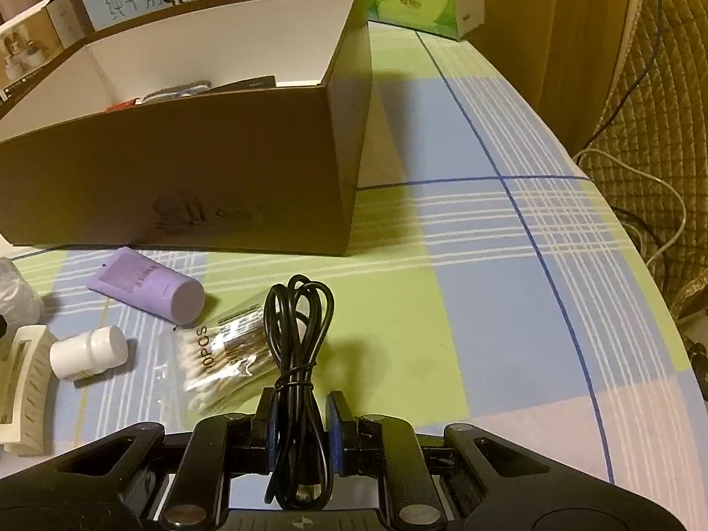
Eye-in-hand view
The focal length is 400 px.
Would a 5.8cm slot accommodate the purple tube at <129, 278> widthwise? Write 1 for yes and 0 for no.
1
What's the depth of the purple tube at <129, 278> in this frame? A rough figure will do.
24cm
